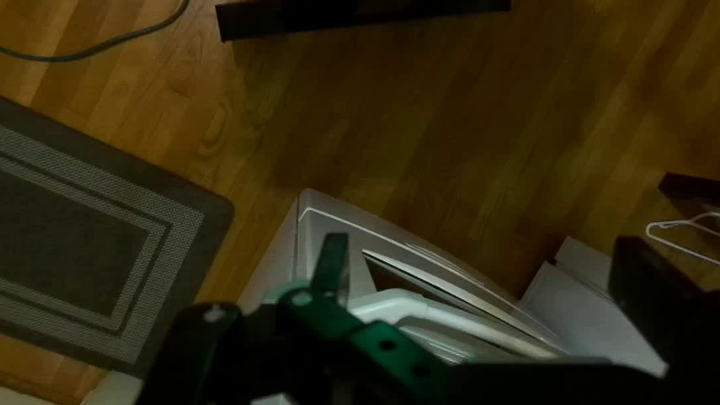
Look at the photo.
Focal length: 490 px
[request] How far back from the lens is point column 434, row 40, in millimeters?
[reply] That's 1148 millimeters.
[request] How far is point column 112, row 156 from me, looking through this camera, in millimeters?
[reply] Roughly 1124 millimeters.
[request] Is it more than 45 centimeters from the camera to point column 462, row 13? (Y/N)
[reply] Y.
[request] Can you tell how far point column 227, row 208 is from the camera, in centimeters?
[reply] The depth is 116.8 centimeters.
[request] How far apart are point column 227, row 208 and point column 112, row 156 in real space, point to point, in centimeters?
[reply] Approximately 27.1 centimeters.
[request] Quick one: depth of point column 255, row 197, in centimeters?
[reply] I'd say 118.3 centimeters.
